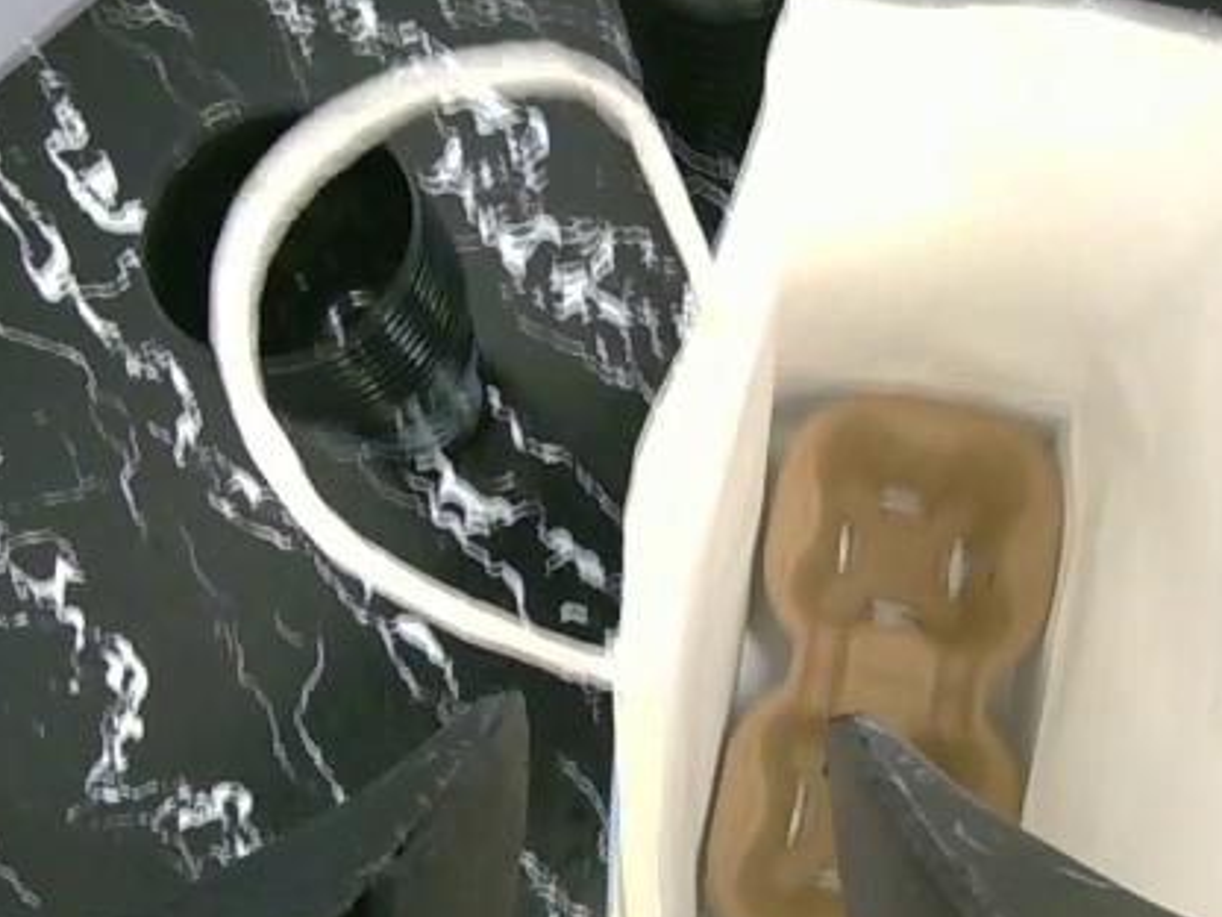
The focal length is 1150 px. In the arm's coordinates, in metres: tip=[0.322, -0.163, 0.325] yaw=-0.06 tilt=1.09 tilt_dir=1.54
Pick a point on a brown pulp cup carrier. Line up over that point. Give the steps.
Brown pulp cup carrier: pixel (915, 506)
Where the gripper would land: (730, 805)
Error right in the picture ≈ 0.074 m
Error up in the picture ≈ 0.121 m
Picture right, in the arm's axes = (cos(yaw), sin(yaw)) = (cos(-0.06), sin(-0.06)) = (0.998, -0.060)
Picture up, in the arm's axes = (-sin(yaw), cos(yaw)) = (0.060, 0.998)
Move = error right * picture right + error up * picture up = 0.074 * (0.998, -0.060) + 0.121 * (0.060, 0.998) = (0.081, 0.116) m
New position = tip + move = (0.322, -0.163) + (0.081, 0.116) = (0.403, -0.047) m
Length of the move = sqrt(0.081^2 + 0.116^2) = 0.141 m
Lined up already (within 0.02 m)? 0.141 >= 0.02, so no
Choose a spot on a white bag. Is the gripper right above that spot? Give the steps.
White bag: pixel (1150, 233)
Where the gripper would land: (730, 805)
Error right in the picture ≈ 0.103 m
Error up in the picture ≈ 0.128 m
Picture right, in the arm's axes = (cos(yaw), sin(yaw)) = (cos(-0.06), sin(-0.06)) = (0.998, -0.060)
Picture up, in the arm's axes = (-sin(yaw), cos(yaw)) = (0.060, 0.998)
Move = error right * picture right + error up * picture up = 0.103 * (0.998, -0.060) + 0.128 * (0.060, 0.998) = (0.110, 0.122) m
New position = tip + move = (0.322, -0.163) + (0.110, 0.122) = (0.432, -0.041) m
Length of the move = sqrt(0.110^2 + 0.122^2) = 0.164 m
Lined up (within 0.02 m)? 0.164 >= 0.02, so no
